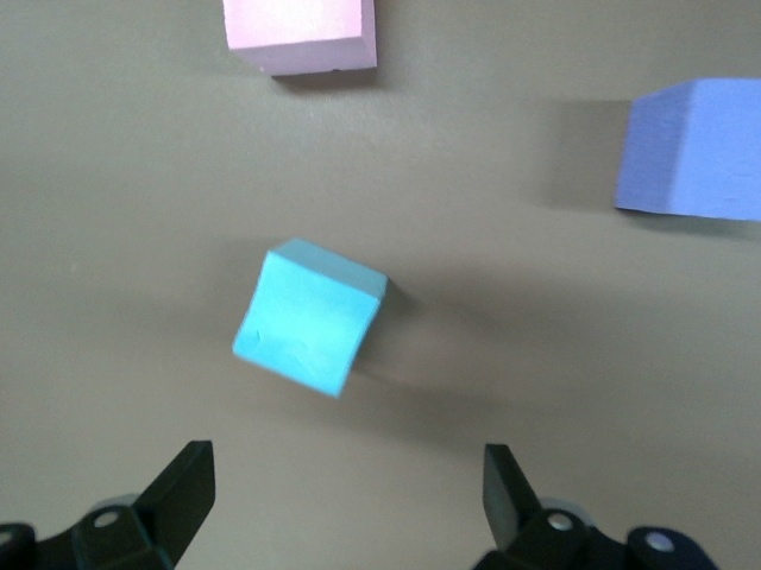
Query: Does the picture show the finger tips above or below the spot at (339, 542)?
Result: above
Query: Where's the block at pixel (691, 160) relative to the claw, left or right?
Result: right
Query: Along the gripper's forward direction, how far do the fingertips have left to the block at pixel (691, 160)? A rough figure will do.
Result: 0.05 metres
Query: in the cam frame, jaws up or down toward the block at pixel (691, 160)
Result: up
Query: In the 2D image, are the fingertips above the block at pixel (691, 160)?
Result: no
